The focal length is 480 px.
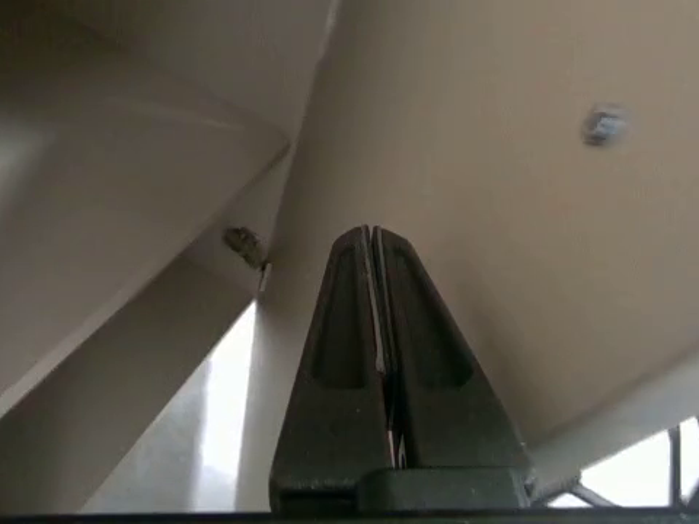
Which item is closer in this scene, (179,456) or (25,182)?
(25,182)

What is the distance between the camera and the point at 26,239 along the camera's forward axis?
0.318m

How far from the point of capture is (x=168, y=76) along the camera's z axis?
0.485 metres

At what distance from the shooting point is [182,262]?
2.179 feet

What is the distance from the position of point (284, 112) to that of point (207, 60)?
0.298 feet

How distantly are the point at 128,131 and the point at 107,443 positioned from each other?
0.330 m

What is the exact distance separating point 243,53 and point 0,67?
0.222 meters

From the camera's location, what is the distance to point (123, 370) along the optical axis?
549 mm

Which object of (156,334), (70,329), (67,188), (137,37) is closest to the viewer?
(70,329)

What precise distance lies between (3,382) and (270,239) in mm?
359

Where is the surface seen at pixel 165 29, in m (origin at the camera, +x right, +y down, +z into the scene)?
(-0.181, -0.228, 0.458)

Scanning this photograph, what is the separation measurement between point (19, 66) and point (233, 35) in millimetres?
203

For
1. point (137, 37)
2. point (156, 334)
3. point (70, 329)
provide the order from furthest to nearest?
point (156, 334), point (137, 37), point (70, 329)

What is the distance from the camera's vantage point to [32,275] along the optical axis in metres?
0.302

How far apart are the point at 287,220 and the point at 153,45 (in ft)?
0.730

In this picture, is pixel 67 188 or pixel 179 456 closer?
pixel 67 188

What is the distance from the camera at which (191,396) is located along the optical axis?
704 millimetres

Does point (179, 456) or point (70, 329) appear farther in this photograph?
point (179, 456)

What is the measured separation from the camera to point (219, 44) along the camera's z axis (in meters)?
0.449

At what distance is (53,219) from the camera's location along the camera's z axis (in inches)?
13.29

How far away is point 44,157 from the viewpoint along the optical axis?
14.61 inches

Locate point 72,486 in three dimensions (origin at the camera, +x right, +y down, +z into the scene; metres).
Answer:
(-0.281, 0.228, 0.463)

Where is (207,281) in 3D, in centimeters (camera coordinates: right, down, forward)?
(-20.0, 2.8, 66.1)
